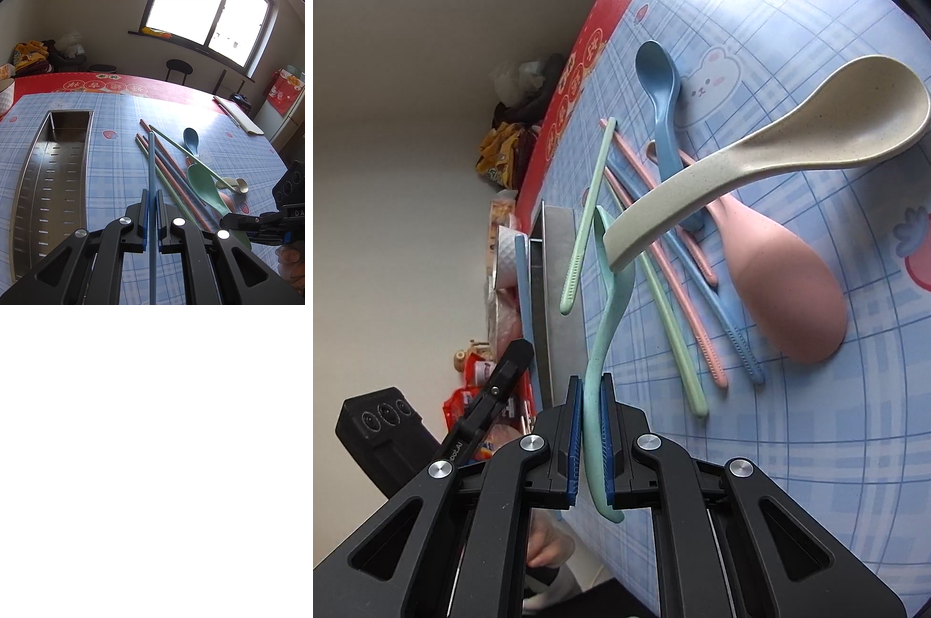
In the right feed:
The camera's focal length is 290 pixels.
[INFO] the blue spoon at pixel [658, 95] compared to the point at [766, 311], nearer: point at [766, 311]
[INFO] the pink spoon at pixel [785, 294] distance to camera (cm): 8.6
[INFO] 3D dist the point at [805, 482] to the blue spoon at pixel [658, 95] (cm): 22.3
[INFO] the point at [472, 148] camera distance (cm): 104.2
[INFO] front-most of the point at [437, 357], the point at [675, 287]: point at [675, 287]
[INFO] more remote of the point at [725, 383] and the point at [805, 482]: point at [725, 383]
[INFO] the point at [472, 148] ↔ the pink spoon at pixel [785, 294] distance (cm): 138.4
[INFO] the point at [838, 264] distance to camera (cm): 8.1
